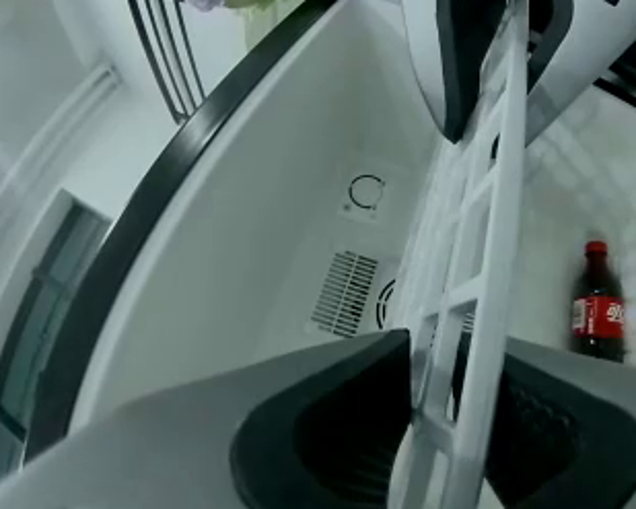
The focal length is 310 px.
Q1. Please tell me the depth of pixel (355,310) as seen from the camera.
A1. 330 mm

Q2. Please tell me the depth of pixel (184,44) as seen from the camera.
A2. 2413 mm

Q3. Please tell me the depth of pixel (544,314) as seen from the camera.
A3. 309 mm

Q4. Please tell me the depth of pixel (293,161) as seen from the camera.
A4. 240 mm

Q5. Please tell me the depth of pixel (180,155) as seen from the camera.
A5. 152 mm

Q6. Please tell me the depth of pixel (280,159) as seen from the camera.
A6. 218 mm

